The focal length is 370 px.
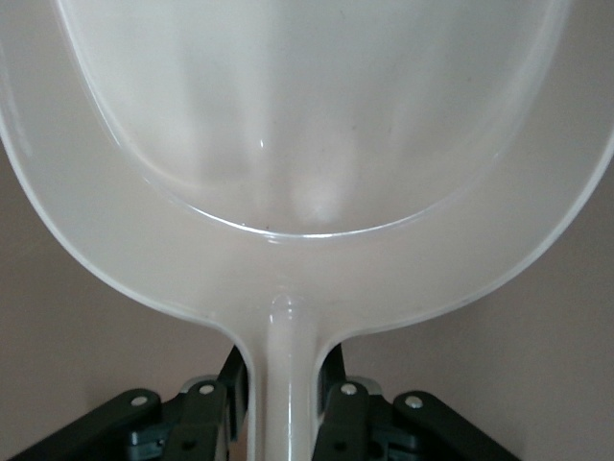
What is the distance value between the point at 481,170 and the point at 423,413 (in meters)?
0.12

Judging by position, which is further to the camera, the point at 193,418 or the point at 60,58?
the point at 60,58

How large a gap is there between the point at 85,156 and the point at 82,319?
155 millimetres

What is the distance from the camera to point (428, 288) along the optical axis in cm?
15.6

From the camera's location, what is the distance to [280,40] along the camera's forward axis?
6.62 inches

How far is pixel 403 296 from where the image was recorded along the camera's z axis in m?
0.16

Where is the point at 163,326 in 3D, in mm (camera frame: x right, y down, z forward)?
(-103, 64, 260)

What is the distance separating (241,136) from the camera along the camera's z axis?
18.5 centimetres

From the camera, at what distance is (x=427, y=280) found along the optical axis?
0.16m

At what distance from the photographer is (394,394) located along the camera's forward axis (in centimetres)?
26.4

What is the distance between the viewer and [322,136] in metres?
0.18

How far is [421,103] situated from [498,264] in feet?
0.27

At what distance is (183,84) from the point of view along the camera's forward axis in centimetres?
17.5

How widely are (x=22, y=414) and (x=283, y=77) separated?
331mm

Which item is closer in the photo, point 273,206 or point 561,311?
point 273,206

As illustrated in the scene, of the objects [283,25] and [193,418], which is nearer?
[193,418]

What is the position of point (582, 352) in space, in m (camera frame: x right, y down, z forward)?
(0.180, 0.078, 0.243)

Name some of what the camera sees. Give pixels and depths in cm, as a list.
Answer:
- dustpan [317, 125]: 18.3 cm
